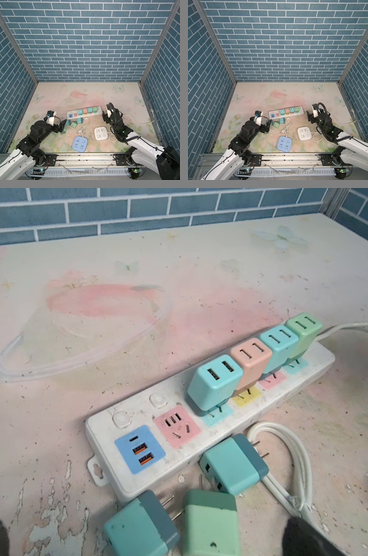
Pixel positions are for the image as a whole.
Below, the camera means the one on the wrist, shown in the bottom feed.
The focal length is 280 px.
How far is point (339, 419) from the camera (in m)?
0.329
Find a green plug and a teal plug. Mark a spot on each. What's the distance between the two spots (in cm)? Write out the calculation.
Green plug: at (210, 526), depth ≈ 22.2 cm
Teal plug: at (140, 532), depth ≈ 21.4 cm
Offset across the image ≈ 5.6 cm
Depth offset = 22.2 − 21.4 = 0.8 cm
Total distance = √(offset across the image² + depth offset²) = √(5.6² + 0.8²) = 5.7 cm
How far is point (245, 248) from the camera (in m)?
0.578
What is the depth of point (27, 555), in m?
0.221
